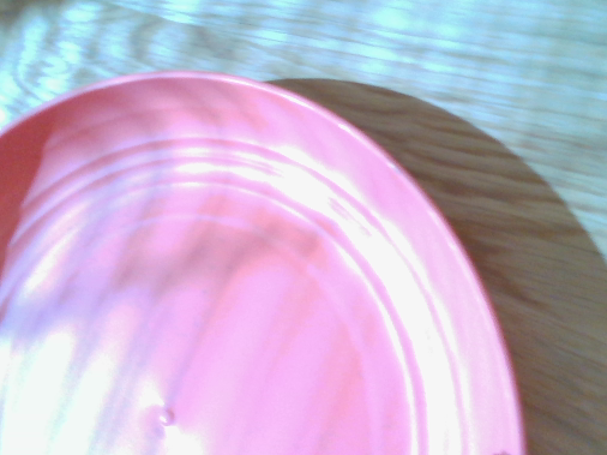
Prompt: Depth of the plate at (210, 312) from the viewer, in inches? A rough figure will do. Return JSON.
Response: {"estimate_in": 9}

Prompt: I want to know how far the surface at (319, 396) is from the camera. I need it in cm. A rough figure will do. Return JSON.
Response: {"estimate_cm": 21}

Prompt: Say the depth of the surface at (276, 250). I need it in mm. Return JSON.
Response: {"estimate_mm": 224}

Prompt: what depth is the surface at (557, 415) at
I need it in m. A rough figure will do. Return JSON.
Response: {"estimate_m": 0.20}

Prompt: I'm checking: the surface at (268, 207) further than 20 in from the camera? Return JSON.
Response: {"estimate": false}

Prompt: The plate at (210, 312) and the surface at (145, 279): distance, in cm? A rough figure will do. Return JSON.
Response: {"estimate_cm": 3}

